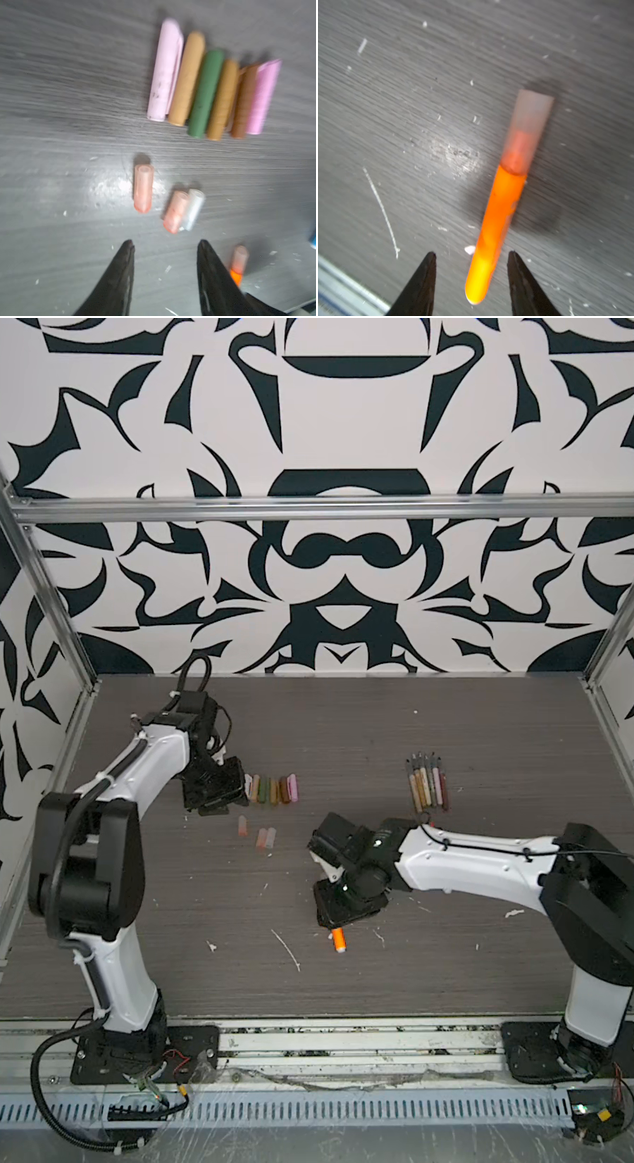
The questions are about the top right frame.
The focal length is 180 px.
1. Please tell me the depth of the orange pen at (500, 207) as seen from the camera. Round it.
9 centimeters.
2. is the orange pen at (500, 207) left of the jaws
No.
